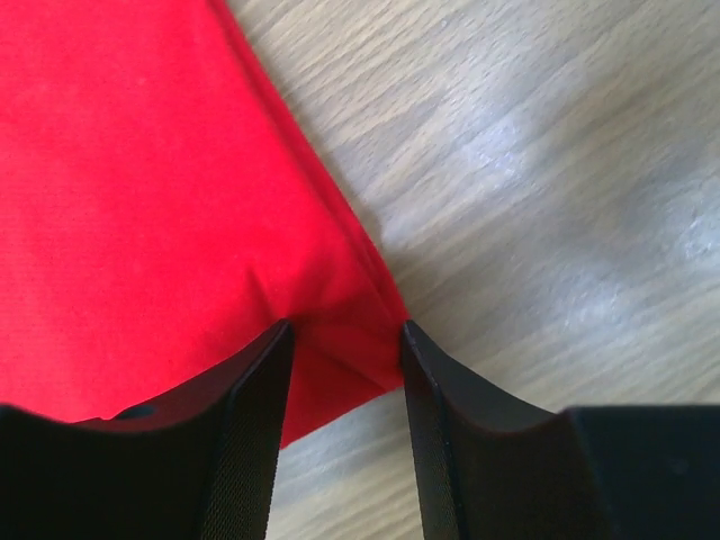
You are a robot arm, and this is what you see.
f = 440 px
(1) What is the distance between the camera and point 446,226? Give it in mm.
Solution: Maybe 151 millimetres.
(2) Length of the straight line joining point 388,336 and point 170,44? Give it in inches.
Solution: Around 5 inches.
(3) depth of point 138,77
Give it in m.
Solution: Roughly 0.15 metres from the viewpoint.
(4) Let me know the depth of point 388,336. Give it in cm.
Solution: I'd estimate 15 centimetres.
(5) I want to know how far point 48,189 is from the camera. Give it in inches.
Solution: The camera is 6 inches from point 48,189.
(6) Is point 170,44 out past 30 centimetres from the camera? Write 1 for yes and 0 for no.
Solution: 0
